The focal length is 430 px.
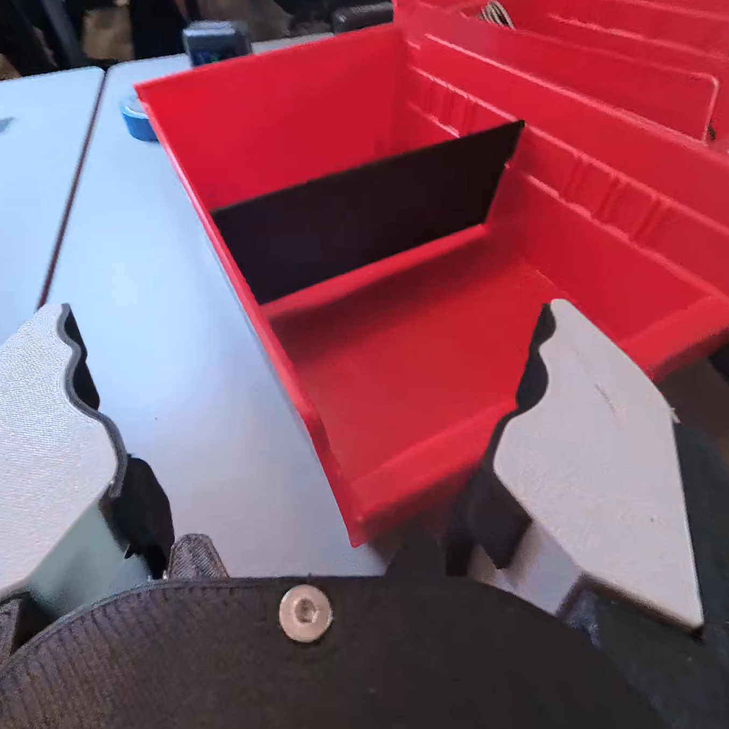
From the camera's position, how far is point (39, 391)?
0.079 meters

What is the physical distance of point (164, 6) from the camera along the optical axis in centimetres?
151.5

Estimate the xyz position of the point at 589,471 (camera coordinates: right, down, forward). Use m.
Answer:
(0.035, 0.016, 0.078)

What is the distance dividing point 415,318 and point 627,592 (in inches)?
8.44

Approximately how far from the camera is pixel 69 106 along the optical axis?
45.2cm

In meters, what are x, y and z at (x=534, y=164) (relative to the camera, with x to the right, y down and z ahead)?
(0.100, -0.124, 0.265)

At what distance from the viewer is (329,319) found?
0.878ft

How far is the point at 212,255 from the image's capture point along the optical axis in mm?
302

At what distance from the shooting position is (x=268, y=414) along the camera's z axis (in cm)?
23.1

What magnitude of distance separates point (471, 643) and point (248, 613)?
25 millimetres

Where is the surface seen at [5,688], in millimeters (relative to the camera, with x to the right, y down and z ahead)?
(-37, 32, 44)

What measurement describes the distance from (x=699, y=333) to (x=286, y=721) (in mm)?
216

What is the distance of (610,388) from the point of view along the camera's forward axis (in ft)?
0.308

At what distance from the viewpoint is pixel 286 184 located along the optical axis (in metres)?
0.349

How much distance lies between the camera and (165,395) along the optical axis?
0.769ft
